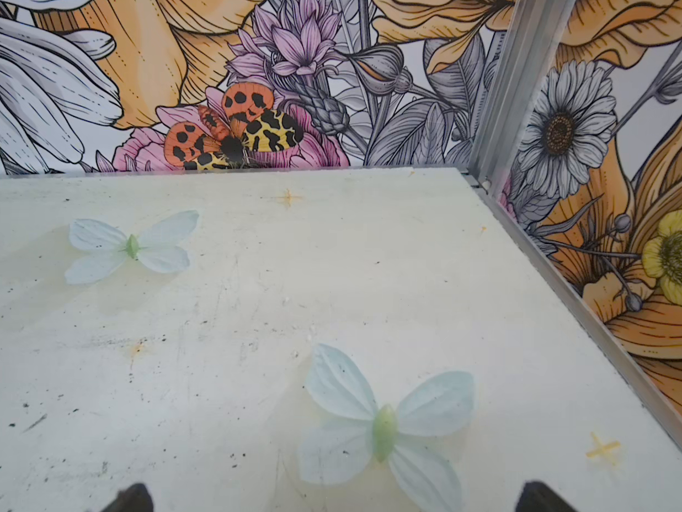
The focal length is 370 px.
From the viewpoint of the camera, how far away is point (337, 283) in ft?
0.932

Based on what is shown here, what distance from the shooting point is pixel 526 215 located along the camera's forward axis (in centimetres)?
44.2

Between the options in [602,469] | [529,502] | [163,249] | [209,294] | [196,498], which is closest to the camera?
[529,502]

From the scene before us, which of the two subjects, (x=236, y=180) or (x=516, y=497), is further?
(x=236, y=180)

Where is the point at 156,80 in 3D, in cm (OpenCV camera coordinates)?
(-17.9, -15.7, 37.1)

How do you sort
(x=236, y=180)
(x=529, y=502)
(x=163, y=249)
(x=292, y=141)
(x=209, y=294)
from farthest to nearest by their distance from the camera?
(x=292, y=141) > (x=236, y=180) > (x=163, y=249) > (x=209, y=294) > (x=529, y=502)

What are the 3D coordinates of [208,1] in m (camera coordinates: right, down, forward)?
(-0.118, -0.209, 0.345)

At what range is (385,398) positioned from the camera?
21.7 cm

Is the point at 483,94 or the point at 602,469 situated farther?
the point at 483,94

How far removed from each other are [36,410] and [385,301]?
22.0 cm

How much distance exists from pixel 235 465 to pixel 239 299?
0.110 meters

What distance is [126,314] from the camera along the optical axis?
0.812ft

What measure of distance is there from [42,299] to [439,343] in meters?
0.275

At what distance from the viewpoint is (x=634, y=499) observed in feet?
0.613

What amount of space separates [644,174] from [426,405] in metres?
0.258

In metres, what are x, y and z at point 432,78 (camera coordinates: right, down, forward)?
(0.099, -0.179, 0.422)

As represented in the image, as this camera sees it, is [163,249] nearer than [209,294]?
No

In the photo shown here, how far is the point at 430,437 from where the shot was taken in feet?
0.658

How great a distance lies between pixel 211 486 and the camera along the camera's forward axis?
174mm

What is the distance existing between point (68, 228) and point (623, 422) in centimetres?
42.5

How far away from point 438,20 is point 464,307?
11.04 inches

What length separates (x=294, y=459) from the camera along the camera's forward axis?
0.613ft

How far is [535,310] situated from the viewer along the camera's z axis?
10.96 inches
